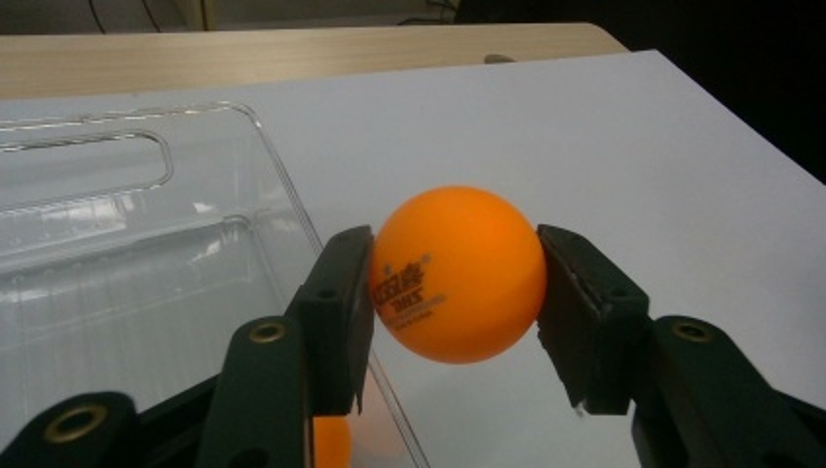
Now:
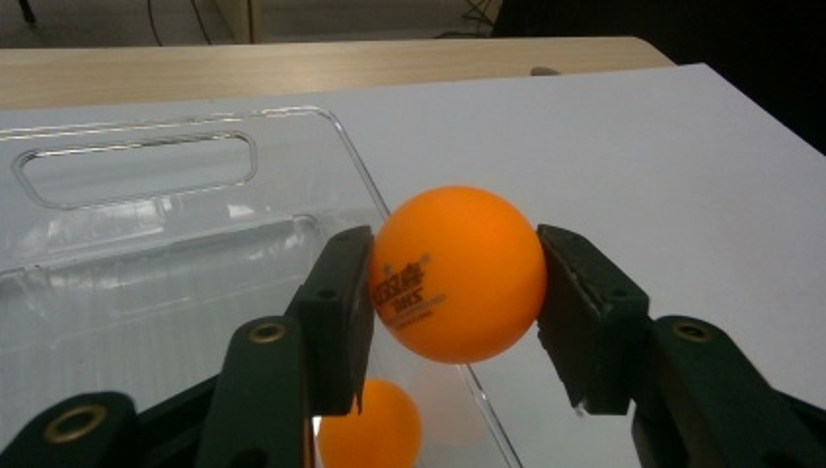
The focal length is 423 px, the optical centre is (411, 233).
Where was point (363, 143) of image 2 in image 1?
[303, 137]
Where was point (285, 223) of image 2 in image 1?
[215, 225]
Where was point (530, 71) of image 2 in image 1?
[484, 58]
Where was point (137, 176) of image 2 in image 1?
[46, 179]
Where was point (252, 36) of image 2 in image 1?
[205, 22]
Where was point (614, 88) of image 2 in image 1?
[567, 76]
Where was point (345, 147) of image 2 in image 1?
[265, 145]
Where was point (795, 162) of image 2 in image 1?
[740, 147]
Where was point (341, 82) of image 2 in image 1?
[285, 72]
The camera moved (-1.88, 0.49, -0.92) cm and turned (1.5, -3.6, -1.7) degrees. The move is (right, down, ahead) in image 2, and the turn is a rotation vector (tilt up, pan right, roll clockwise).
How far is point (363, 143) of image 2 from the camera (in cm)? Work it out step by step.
Same point in image 1: (303, 137)
Lens distortion: small
Corrected for the turn = (303, 137) rotated by (-1.5, 3.6, 1.7) degrees = (334, 147)
Disparity in x = 334 − 363 = -29 px
Pixels from centre = 334 − 411 = -77 px
Depth = (focal length × move right − pixels from centre × move ahead) / disparity = (423 × (-1.88) − (-77) × (-0.92)) / (-29) = (-795.24 − 70.84) / (-29) = -866.08 / (-29) = 29.9 cm
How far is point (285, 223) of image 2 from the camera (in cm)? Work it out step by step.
Same point in image 1: (215, 225)
Lens distortion: small
Corrected for the turn = (215, 225) rotated by (-1.5, 3.6, 1.7) degrees = (247, 231)
Disparity in x = 247 − 285 = -38 px
Pixels from centre = 247 − 411 = -164 px
Depth = (focal length × move right − pixels from centre × move ahead) / disparity = (423 × (-1.88) − (-164) × (-0.92)) / (-38) = (-795.24 − 150.88) / (-38) = -946.12 / (-38) = 24.9 cm
